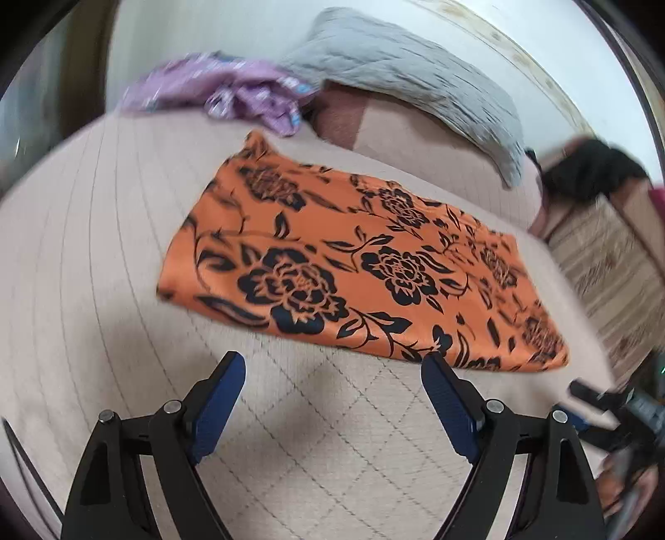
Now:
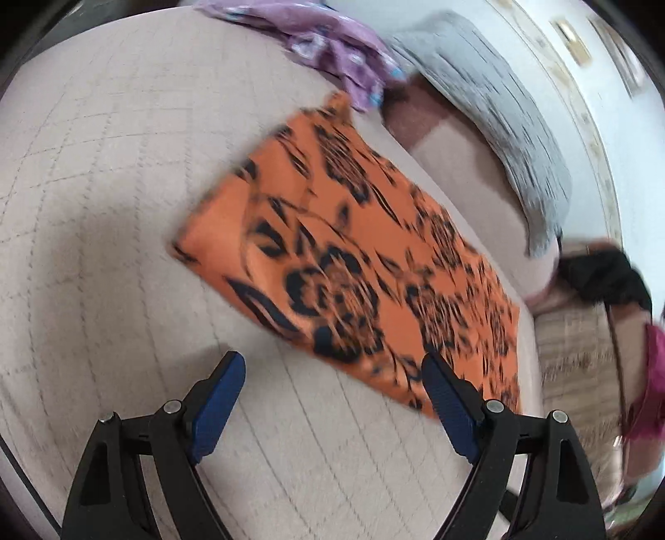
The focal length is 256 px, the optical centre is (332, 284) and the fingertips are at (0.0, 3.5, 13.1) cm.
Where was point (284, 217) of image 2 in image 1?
[226, 243]
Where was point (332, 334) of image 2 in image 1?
[291, 313]
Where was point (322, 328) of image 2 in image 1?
[280, 311]
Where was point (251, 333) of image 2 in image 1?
[231, 333]
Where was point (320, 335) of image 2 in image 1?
[281, 317]
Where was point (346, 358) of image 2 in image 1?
[309, 329]
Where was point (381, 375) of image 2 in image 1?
[352, 334]
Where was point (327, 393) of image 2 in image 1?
[313, 365]
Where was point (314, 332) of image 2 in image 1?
[274, 316]
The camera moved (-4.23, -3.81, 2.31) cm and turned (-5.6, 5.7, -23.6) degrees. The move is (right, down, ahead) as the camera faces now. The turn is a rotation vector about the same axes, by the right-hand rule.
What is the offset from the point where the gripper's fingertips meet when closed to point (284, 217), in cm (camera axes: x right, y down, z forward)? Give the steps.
In image 1: (226, 243)
Lens distortion: too large to triangulate
Depth by eye: about 13.7 cm
Right of the camera = (x - centre x) * depth / focal length = (284 - 332) * 13.7 / 256 = -2.6 cm
Down from the camera = (y - centre y) * depth / focal length = (217 - 284) * 13.7 / 256 = -3.6 cm
Offset = (right, down, depth) - fingertips = (-2.6, -3.6, 13.7) - (0.0, 3.5, 13.1) = (-2.6, -7.1, 0.6) cm
Between the fingers? no
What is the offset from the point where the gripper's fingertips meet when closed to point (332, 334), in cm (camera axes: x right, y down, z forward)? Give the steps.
In image 1: (291, 313)
Lens distortion: small
Corrected for the turn = (291, 313) rotated by (5.6, -5.7, 23.6) degrees = (262, 264)
Parallax in x = 262 - 332 = -70 px
Pixels from centre = 262 - 332 = -70 px
Depth = (focal length * move right - pixels from centre * move ahead) / parallax = (256 * (-4.23) - (-70) * 2.31) / (-70) = (-1082.88 - (-161.7)) / (-70) = -921.18 / (-70) = 13.2 cm
Right of the camera = (x - centre x) * depth / focal length = (332 - 332) * 13.2 / 256 = 0.0 cm
Down from the camera = (y - centre y) * depth / focal length = (334 - 284) * 13.2 / 256 = 2.6 cm
Offset = (right, down, depth) - fingertips = (0.0, 2.6, 13.2) - (0.0, 3.5, 13.1) = (0.0, -0.9, 0.1) cm
Between the fingers? yes
